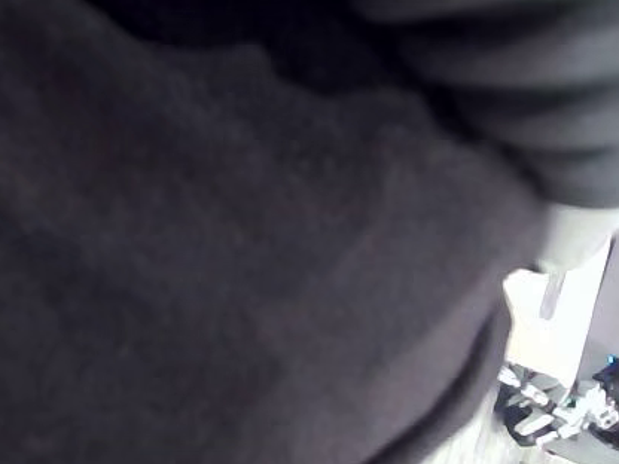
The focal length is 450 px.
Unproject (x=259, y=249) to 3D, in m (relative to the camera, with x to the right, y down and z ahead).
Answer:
(-0.008, 0.003, 0.067)

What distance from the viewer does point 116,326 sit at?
0.226ft

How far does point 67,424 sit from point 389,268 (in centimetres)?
5.3

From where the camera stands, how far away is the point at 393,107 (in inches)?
2.74

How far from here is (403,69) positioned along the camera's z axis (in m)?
0.07

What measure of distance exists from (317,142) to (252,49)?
1.8 cm

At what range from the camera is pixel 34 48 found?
0.07 m

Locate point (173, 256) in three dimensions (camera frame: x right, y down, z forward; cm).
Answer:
(-2.1, 0.4, 6.8)

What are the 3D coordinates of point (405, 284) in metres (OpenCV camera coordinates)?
(0.015, 0.008, 0.072)

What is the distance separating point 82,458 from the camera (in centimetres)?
6.6

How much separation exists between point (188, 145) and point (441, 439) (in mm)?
67

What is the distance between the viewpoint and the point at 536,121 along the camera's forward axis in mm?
64

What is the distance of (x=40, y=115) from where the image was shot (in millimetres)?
65

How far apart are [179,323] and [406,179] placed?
4.2cm

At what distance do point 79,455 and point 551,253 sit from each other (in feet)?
0.28

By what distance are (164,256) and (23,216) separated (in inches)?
0.88

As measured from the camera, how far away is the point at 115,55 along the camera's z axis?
0.07 meters

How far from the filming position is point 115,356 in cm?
6.9
